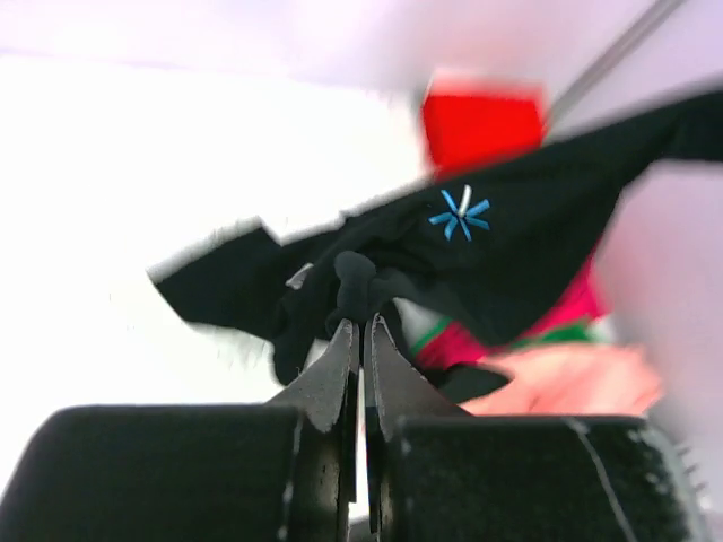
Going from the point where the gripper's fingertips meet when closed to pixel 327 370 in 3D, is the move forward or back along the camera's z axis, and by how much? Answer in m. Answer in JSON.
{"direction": "back", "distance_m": 0.053}

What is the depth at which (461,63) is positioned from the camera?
82.5 cm

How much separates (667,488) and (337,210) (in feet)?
2.390

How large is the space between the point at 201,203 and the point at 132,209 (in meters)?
0.094

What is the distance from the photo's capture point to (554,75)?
906mm

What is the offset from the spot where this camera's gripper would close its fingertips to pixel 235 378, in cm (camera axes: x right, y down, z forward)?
(-17.4, 12.2, 43.7)

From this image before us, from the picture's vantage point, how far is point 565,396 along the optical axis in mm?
696

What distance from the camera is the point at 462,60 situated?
2.678ft

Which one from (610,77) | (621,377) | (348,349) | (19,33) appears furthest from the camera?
(610,77)

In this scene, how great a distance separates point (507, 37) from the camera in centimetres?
78.7

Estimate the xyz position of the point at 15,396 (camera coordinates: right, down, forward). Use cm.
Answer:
(-39.8, 14.0, 49.4)

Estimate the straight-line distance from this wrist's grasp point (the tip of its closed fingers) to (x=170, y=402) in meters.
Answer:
0.489

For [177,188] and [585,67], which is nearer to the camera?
[177,188]

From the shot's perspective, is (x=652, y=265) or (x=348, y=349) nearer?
(x=348, y=349)

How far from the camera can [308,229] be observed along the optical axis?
0.712 metres

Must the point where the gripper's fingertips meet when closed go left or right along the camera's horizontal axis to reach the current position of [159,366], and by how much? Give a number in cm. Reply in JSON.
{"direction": "left", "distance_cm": 26.3}

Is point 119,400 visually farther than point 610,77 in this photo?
No

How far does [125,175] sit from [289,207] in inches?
9.49

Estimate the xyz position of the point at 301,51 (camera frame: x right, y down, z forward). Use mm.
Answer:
(-110, -365, 726)

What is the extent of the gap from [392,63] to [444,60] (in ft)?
0.324

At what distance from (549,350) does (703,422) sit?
30.5 cm

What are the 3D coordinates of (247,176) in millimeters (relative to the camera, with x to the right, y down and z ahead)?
(-192, -154, 709)

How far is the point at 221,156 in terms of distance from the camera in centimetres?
70.7

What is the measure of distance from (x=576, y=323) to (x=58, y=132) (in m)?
0.903

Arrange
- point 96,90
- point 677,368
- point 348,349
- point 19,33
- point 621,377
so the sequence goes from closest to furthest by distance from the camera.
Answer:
1. point 348,349
2. point 19,33
3. point 96,90
4. point 621,377
5. point 677,368

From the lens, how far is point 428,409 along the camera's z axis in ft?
0.250

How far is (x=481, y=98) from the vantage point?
0.862 metres
